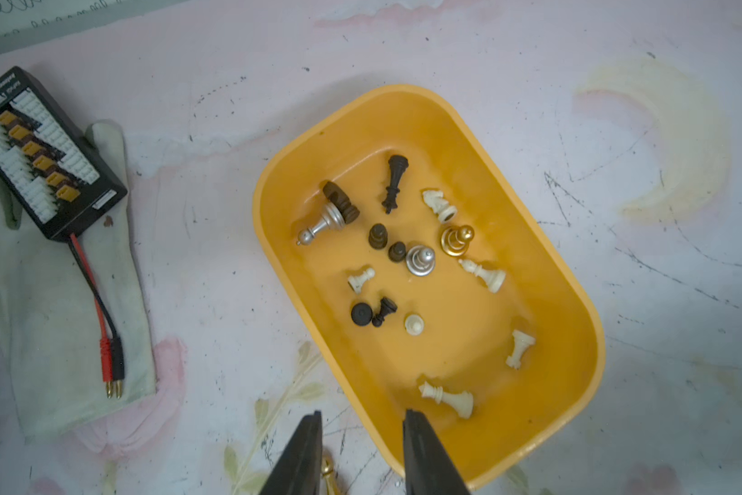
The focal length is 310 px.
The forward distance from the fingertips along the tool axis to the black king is 20.1 centimetres.
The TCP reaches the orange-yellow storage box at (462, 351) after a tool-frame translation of 8.3 centimetres to the right, 9.3 centimetres down and 13.4 centimetres forward.
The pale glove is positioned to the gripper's left.
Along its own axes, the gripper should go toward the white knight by 6.5 centimetres to the right and 0.6 centimetres up.
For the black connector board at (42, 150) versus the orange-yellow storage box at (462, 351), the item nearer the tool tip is the orange-yellow storage box.
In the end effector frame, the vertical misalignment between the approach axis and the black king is 2.4 centimetres up.
